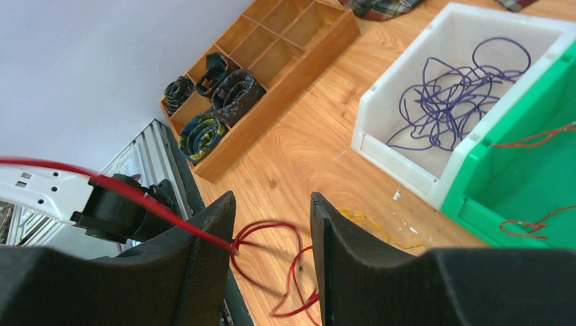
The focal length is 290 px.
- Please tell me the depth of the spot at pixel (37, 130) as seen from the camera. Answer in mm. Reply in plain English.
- The spot at pixel (37, 130) sits 594 mm from the camera.
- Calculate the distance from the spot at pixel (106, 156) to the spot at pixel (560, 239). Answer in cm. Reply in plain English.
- The distance of the spot at pixel (106, 156) from the spot at pixel (560, 239) is about 80.6 cm.
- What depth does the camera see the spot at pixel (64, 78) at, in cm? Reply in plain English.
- Looking through the camera, the spot at pixel (64, 78) is about 56.2 cm away.
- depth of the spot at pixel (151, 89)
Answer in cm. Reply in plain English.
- The depth of the spot at pixel (151, 89) is 65.3 cm.
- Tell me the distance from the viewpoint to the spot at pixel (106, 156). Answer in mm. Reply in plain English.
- In camera coordinates, the spot at pixel (106, 156) has a depth of 700 mm.
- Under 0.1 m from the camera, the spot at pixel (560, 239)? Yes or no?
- no
